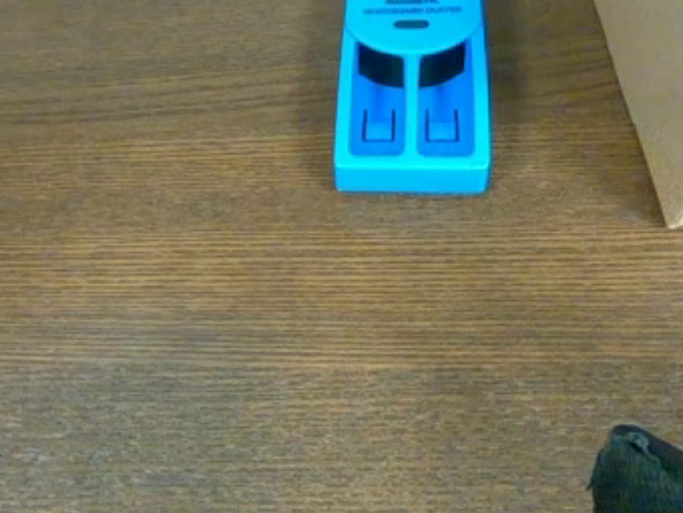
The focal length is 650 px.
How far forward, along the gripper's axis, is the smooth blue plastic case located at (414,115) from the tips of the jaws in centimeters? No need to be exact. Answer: 15
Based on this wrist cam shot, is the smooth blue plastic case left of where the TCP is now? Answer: no
